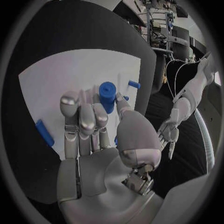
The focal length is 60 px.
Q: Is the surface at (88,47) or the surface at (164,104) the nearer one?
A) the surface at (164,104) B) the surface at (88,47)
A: B)
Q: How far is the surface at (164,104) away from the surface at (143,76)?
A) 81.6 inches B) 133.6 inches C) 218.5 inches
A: A)
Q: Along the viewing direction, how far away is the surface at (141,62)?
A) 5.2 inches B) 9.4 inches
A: B)
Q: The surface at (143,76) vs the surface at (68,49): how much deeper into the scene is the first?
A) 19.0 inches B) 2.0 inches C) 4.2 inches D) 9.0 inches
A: D)
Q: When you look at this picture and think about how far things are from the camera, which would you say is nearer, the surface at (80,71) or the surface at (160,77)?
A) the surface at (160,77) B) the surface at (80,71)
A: B)
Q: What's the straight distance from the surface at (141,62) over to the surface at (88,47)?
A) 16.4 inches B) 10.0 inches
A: B)
